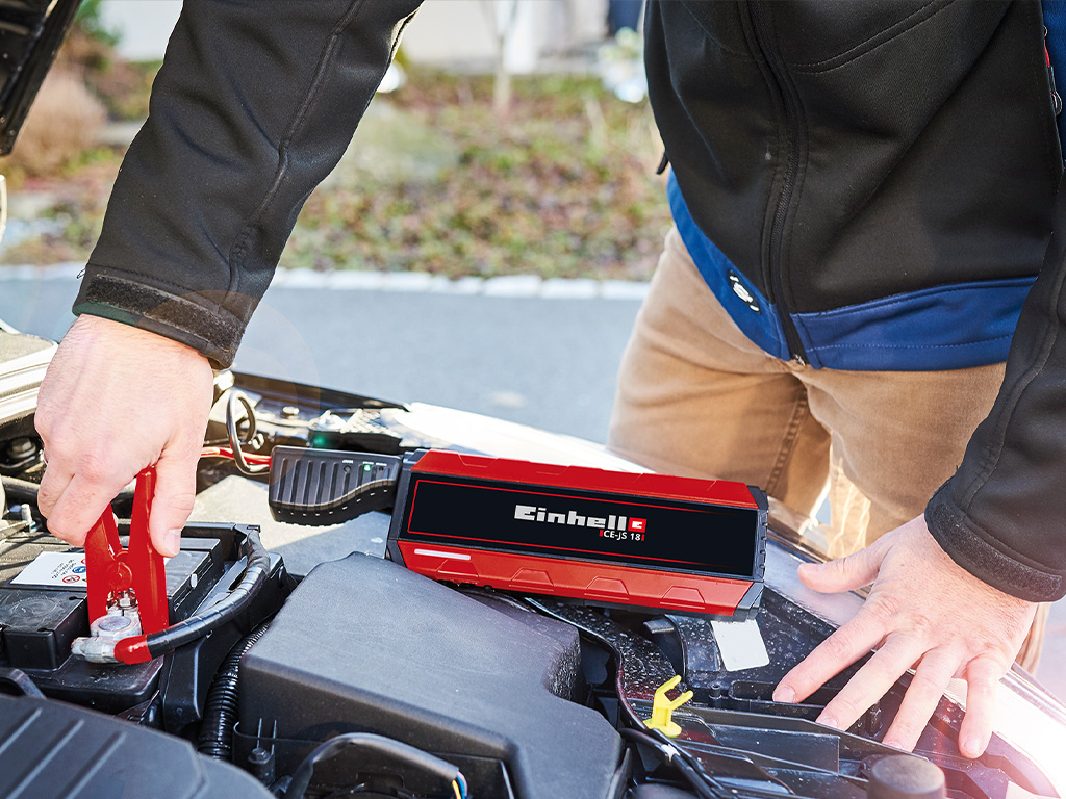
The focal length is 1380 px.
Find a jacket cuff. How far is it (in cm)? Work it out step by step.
Pixel: (162, 312)
Edge pixels: (81, 284), (238, 340)
Apparent span = √((238 - 81)² + (340 - 284)²) = 167 px
Physical span ≈ 12.5 cm
Distance = focal length × physical span / apparent span = 1380 × 12.5 / 167 = 103.3 cm
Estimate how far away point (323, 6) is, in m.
1.081
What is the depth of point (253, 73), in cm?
107.4
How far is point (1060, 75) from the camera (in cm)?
112.8
